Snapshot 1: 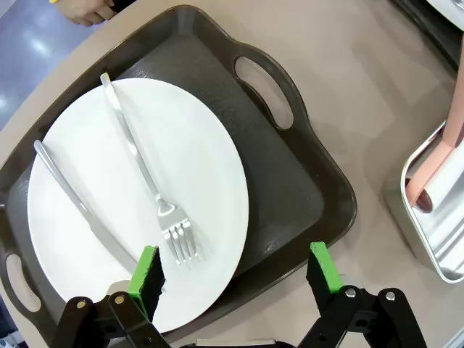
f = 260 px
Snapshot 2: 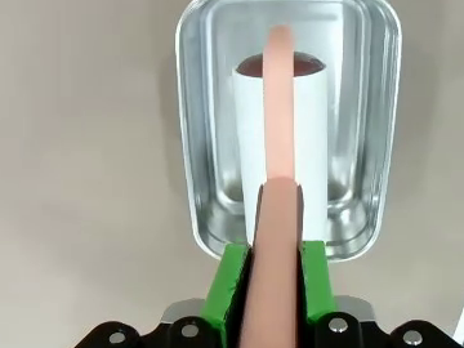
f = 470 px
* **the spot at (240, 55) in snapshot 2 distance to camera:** 31.0 centimeters.
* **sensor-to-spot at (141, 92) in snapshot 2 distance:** 32.9 centimeters.
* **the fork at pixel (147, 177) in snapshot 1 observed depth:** 23.7 centimeters.
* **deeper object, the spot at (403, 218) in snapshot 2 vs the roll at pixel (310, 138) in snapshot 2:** The spot at (403, 218) in snapshot 2.
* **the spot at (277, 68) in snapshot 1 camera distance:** 21.0 centimeters.
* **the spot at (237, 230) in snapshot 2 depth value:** 33.7 centimeters.
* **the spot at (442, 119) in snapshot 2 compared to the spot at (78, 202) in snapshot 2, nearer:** The spot at (442, 119) in snapshot 2.
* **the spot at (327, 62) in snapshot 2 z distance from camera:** 30.6 centimeters.
